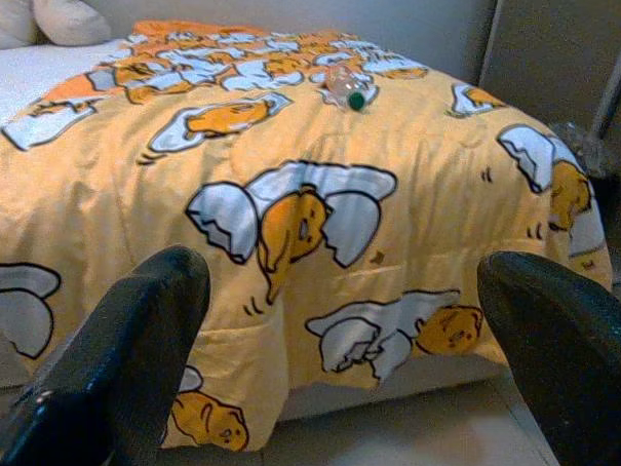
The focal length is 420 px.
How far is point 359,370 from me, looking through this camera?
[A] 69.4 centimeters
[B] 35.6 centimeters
[A]
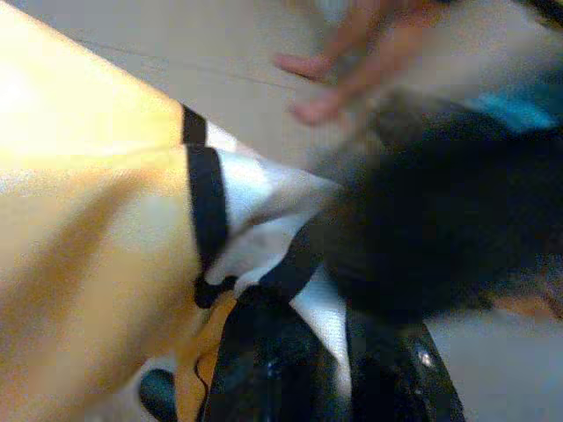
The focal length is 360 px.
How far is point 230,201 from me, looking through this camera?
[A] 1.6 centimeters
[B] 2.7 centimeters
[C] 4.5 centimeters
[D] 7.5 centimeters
[D]
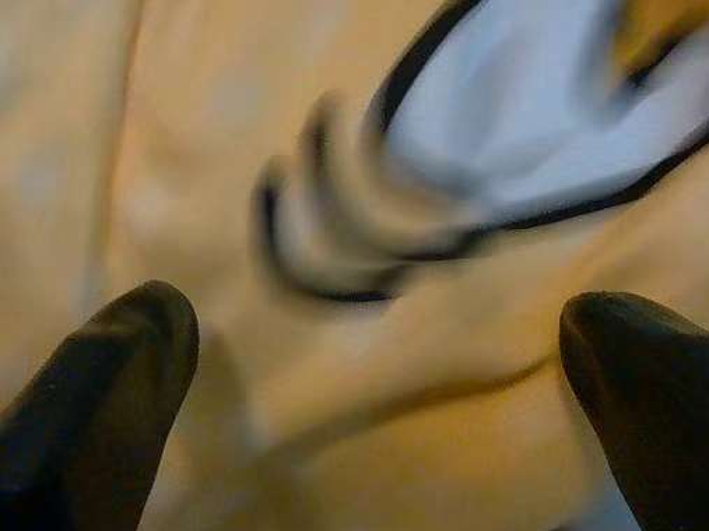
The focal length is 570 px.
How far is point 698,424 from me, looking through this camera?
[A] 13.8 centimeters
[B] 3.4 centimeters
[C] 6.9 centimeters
[C]
